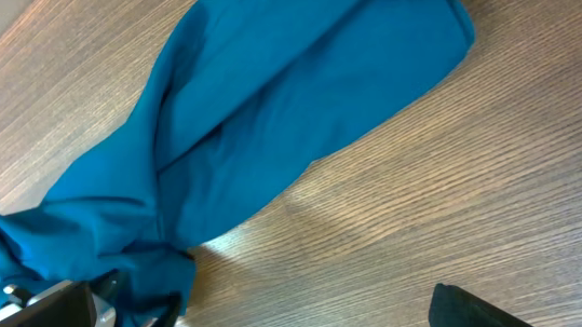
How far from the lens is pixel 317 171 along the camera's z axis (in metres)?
0.28

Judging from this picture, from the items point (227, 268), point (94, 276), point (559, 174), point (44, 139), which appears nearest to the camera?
point (559, 174)

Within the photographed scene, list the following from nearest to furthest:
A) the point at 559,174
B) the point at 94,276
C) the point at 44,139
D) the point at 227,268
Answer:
the point at 559,174 < the point at 94,276 < the point at 227,268 < the point at 44,139

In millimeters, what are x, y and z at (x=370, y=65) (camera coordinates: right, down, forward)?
(56, -69, 251)

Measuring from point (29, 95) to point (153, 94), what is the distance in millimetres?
218

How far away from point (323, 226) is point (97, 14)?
0.30 metres

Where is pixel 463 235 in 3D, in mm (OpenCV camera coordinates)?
(118, 50, 246)

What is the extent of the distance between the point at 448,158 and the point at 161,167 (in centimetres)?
22.5

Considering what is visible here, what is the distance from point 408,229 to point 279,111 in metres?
0.13

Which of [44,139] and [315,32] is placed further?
[44,139]

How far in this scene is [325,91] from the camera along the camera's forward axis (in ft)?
0.86

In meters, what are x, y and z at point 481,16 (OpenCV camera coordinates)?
(0.125, -0.097, 0.240)

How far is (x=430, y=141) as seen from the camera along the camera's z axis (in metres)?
0.25

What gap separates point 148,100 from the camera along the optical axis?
0.27 m

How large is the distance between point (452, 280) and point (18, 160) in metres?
0.46

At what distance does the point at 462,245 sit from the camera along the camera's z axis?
24.6 cm

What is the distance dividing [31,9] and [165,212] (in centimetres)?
28.8

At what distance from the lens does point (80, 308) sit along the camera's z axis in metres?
0.08

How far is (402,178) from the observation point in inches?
10.14

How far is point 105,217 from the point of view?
0.27 meters

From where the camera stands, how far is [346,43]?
25.2 cm

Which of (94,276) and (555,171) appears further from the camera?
(94,276)

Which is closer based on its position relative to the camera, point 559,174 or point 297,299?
point 559,174
